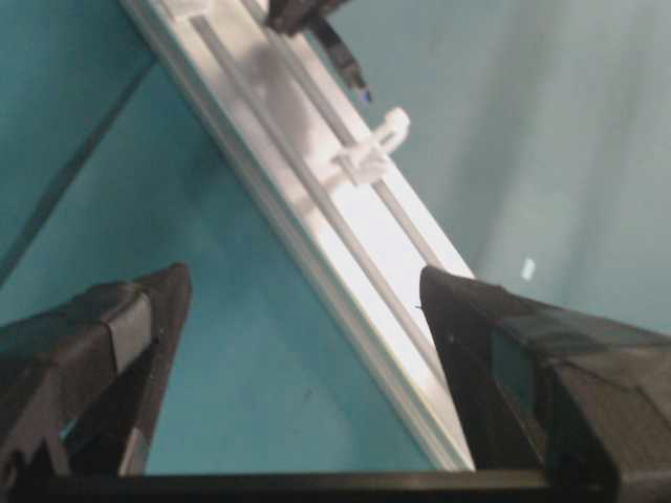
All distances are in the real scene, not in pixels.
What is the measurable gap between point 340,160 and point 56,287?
136mm

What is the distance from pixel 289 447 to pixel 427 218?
12.5cm

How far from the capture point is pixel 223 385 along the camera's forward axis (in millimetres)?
289

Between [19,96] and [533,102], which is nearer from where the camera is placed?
[19,96]

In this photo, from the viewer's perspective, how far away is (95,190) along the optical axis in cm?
30.0

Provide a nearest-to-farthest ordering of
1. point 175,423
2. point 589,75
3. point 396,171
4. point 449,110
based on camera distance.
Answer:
point 175,423 < point 396,171 < point 449,110 < point 589,75

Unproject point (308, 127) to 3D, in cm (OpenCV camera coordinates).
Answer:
(-0.6, -5.6, 31.4)

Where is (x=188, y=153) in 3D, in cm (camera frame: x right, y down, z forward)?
(-6.4, -4.5, 32.1)

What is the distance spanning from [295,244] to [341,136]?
5.8 centimetres

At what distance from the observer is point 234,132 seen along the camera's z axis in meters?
0.30

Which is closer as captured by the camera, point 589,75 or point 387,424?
point 387,424

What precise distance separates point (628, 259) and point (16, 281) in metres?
0.32

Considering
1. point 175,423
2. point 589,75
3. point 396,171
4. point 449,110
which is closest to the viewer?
point 175,423

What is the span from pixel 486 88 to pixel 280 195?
167 mm

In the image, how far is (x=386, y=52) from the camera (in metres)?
0.38

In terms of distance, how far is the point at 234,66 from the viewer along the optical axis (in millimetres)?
313

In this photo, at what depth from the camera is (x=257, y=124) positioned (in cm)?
30.6

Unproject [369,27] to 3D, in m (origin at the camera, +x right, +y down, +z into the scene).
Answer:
(0.027, -0.125, 0.382)

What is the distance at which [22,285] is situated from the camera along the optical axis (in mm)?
276

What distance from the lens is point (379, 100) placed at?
36.6cm

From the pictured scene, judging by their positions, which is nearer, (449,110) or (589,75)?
(449,110)

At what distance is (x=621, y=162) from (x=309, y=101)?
0.21 metres

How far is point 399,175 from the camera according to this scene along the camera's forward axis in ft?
1.06
